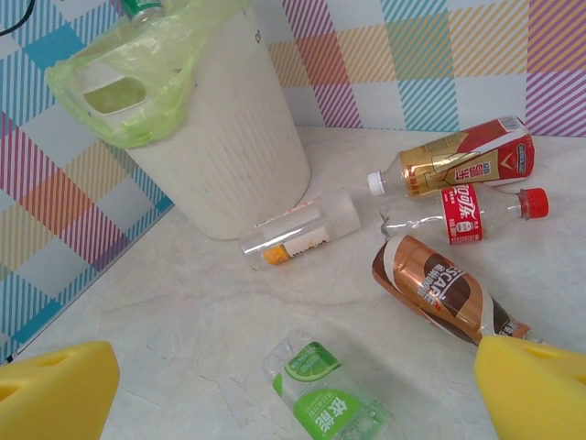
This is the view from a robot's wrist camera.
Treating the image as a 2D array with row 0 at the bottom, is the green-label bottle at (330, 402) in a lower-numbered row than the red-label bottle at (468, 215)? yes
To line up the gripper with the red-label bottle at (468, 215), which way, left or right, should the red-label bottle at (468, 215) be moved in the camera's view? left
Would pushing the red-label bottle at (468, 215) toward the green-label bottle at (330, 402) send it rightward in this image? no
